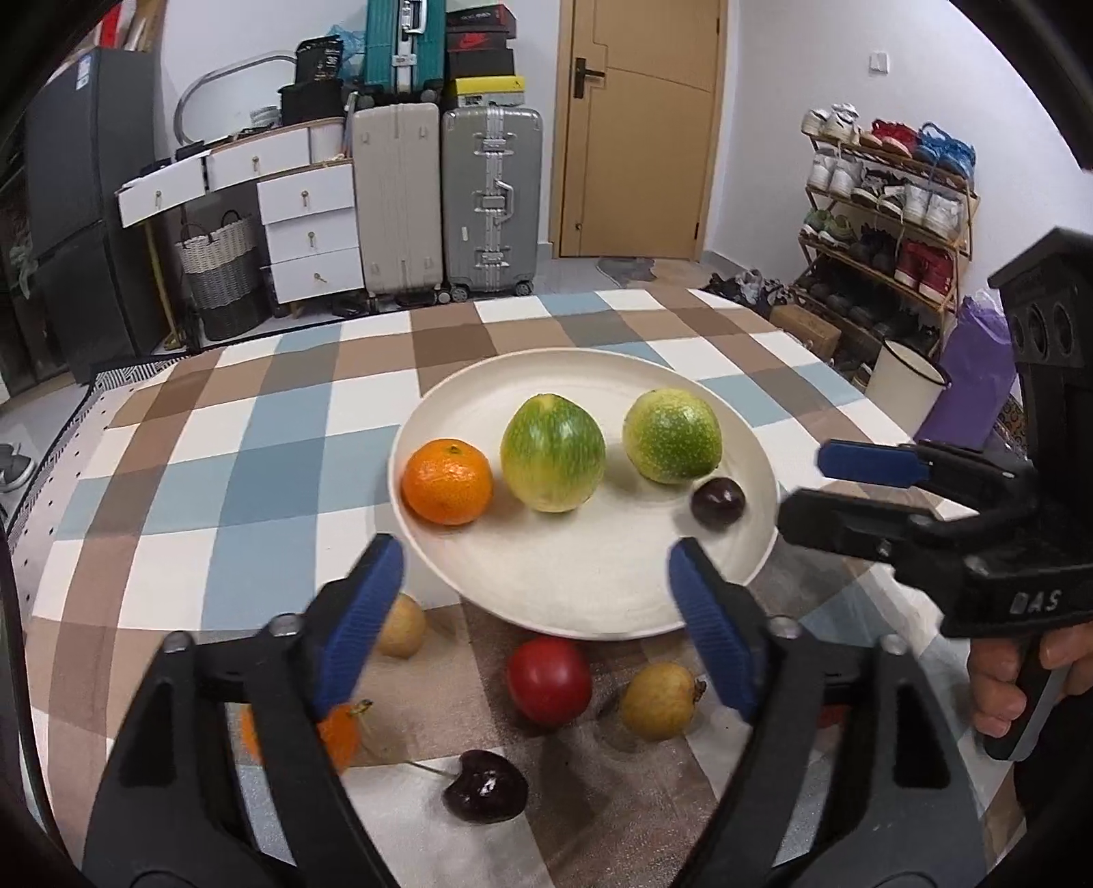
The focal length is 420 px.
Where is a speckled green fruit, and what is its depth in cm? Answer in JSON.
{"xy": [673, 446], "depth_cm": 22.1}
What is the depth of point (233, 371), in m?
0.343
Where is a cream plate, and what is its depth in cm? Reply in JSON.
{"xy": [581, 602], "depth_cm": 19.0}
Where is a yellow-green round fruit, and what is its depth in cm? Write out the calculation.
Position in the image: (554, 455)
Edge pixels: (521, 501), (584, 409)
Apparent span = sqrt((584 - 521)^2 + (501 - 409)^2) = 112 px
Real span ≈ 5.5 cm
Distance from the camera = focal length * real span / apparent span = 420 * 5.5 / 112 = 20.6 cm
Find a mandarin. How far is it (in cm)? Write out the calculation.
Position in the image: (448, 482)
Edge pixels: (402, 471), (492, 494)
Apparent span = sqrt((492 - 402)^2 + (494 - 471)^2) = 93 px
Real span ≈ 4.7 cm
Distance from the camera = focal length * real span / apparent span = 420 * 4.7 / 93 = 21.2 cm
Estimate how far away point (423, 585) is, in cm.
19.5
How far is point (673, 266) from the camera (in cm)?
238.2
